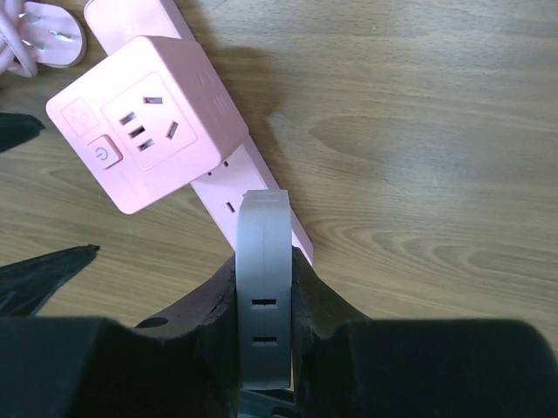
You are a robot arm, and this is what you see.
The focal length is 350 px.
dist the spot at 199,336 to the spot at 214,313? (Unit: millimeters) 17
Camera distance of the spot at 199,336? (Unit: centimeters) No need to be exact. 7
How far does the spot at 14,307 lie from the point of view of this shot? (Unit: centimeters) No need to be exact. 17
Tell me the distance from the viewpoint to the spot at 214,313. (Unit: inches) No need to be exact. 3
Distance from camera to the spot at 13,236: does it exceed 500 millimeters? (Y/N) N.
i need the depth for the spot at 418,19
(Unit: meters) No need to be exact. 0.18
